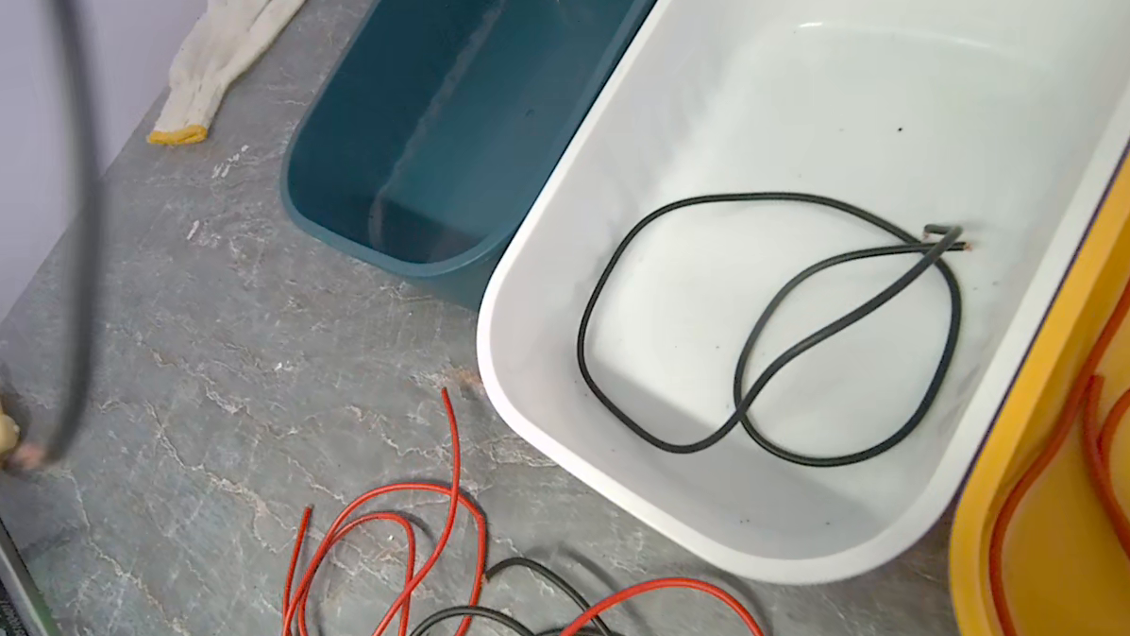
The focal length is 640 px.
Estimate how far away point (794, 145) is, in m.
0.286
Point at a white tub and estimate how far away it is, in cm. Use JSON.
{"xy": [906, 37], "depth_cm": 27.7}
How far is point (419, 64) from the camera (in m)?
0.383
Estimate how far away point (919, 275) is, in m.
0.243
